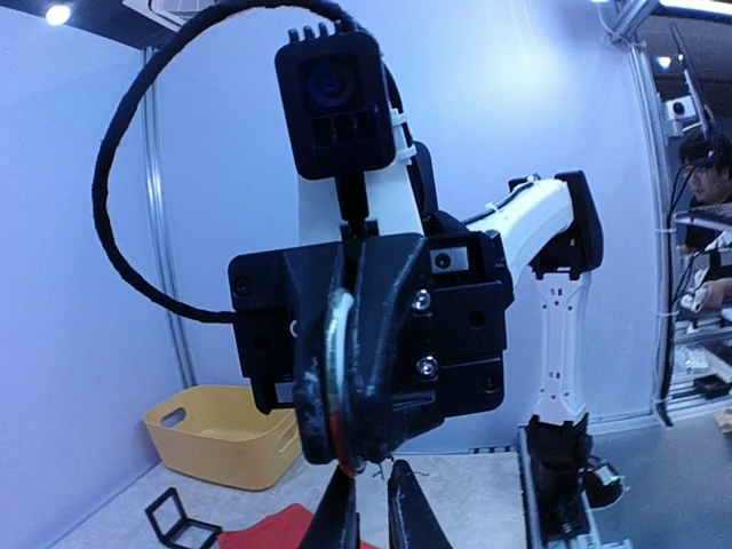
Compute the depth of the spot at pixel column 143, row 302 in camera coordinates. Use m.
0.777
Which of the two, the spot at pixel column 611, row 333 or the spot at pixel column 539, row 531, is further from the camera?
spot at pixel column 611, row 333
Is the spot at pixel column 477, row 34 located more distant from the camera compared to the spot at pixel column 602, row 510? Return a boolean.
true
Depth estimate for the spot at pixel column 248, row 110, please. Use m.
0.749
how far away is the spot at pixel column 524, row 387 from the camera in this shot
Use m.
0.707
